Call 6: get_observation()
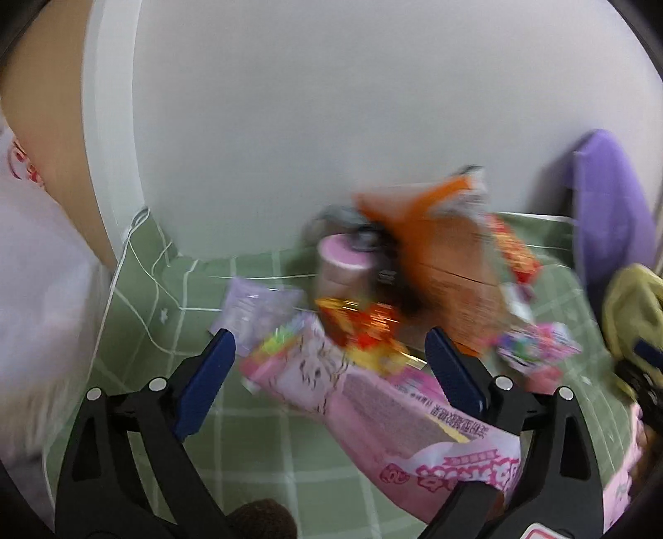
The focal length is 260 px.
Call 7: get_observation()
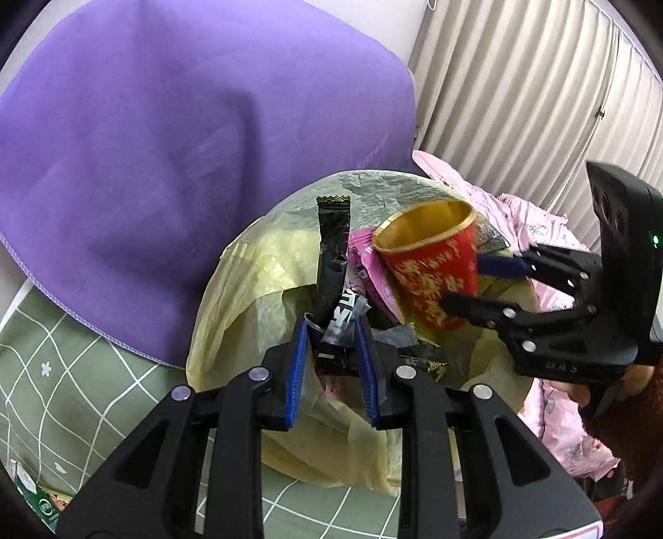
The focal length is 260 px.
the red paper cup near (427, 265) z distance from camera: 5 inches.
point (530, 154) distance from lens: 44 inches.
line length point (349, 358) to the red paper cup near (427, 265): 3 inches.
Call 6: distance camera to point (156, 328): 7 inches.
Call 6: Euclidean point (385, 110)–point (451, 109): 3 inches.
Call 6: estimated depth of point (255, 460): 5 inches.
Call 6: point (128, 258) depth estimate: 6 inches.
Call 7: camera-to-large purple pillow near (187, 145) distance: 6 inches.
